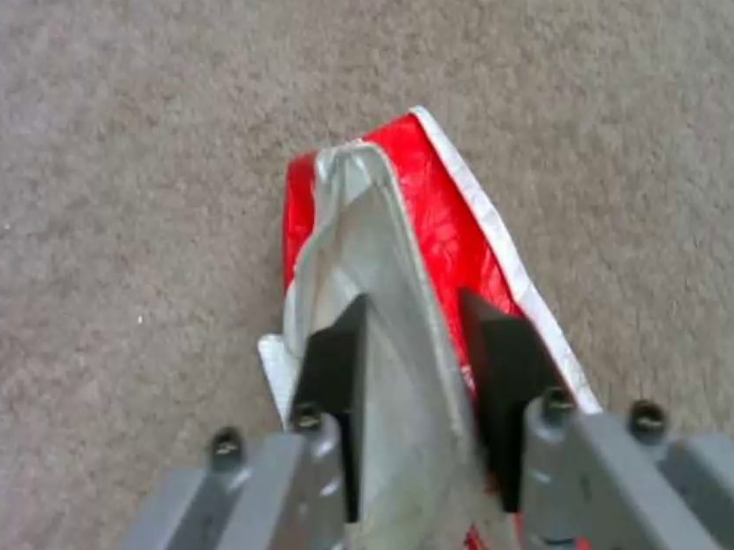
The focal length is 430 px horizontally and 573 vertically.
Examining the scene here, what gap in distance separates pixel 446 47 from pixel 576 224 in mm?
88

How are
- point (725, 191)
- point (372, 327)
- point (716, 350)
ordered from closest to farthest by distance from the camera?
point (372, 327)
point (716, 350)
point (725, 191)

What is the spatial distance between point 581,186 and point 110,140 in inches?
7.75

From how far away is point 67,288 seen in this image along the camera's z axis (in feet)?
0.49

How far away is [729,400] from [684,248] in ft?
0.16

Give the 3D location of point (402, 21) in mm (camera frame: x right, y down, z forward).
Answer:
(18, -93, 210)

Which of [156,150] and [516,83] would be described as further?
[516,83]

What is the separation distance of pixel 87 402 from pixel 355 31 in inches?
6.23

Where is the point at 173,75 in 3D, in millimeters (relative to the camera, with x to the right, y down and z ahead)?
(-82, -64, 186)

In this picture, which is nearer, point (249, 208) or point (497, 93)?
point (249, 208)

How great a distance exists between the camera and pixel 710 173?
0.20 meters

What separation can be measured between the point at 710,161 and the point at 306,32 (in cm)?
19.9

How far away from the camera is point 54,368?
0.465 feet

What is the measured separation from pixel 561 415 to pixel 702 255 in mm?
150

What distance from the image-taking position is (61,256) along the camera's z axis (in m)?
0.15

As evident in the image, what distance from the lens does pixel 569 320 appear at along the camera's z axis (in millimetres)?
165

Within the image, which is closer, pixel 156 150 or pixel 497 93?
pixel 156 150

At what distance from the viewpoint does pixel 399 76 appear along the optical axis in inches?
7.80

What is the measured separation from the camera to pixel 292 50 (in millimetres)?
197

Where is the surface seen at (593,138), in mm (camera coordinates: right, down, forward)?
(106, -48, 197)

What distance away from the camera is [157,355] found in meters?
0.15

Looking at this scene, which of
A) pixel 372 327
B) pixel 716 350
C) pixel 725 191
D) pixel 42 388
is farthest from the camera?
pixel 725 191

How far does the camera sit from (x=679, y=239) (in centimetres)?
18.3
